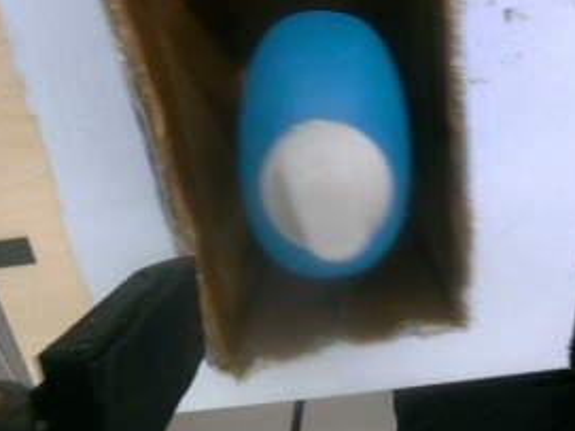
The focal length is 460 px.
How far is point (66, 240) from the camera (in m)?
0.342
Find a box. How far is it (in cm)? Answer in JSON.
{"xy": [279, 313], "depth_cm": 19.0}
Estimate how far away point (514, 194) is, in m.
0.316
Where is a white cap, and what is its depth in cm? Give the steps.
Location: (325, 185)
Edges: (291, 238), (364, 134)
Span in the image = sqrt((364 - 291)^2 + (238 - 134)^2) = 127 px
Physical span: about 3.2 cm
Depth = focal length * physical span / span in the image = 460 * 3.2 / 127 = 11.6 cm
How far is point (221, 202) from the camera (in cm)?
19.5
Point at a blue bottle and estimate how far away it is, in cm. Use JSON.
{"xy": [325, 141], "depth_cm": 11.2}
